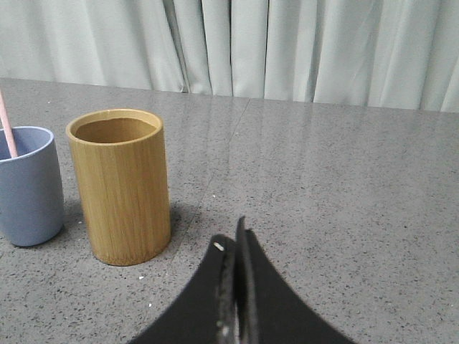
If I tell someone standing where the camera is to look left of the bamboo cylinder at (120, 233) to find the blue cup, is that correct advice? yes
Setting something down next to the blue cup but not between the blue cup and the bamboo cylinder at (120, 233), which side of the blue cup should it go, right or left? left
